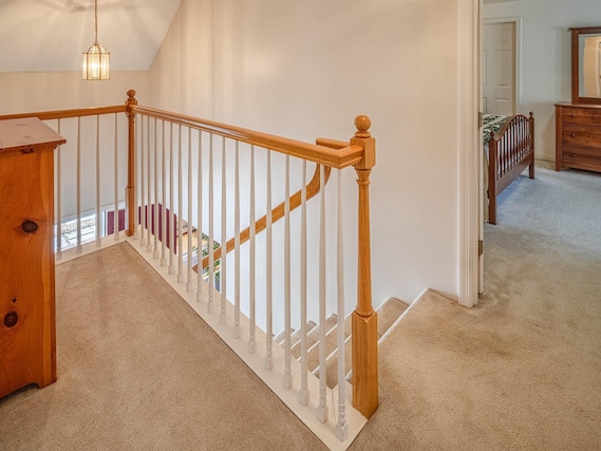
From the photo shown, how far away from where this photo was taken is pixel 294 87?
3.14m

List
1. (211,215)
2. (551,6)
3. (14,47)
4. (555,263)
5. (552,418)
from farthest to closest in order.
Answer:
1. (551,6)
2. (14,47)
3. (555,263)
4. (211,215)
5. (552,418)

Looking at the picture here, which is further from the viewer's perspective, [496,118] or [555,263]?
[496,118]

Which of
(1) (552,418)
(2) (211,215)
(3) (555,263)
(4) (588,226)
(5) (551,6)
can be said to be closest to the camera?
(1) (552,418)

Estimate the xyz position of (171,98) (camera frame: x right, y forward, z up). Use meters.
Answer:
(-1.49, 4.96, 1.47)

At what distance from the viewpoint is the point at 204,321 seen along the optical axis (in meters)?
2.08

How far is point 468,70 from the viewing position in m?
2.08

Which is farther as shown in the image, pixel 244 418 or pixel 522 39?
pixel 522 39

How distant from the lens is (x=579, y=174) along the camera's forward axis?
494 cm

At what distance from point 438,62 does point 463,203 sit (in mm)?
723

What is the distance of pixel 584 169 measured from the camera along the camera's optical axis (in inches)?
196

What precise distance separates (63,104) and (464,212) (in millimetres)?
4622

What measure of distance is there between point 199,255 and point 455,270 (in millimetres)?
1377

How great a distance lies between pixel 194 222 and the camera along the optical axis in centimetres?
505

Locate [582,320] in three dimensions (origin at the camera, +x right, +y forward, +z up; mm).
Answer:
(1384, 2118, -467)

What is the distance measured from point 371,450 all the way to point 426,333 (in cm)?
80

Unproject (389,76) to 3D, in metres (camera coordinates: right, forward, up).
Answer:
(0.50, 2.42, 0.84)

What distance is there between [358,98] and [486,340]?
1.54 m

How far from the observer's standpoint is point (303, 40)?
9.77 ft

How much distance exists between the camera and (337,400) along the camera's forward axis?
1.57 metres

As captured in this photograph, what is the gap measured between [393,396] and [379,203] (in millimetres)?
1276

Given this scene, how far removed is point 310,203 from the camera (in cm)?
312

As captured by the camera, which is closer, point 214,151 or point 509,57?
point 214,151
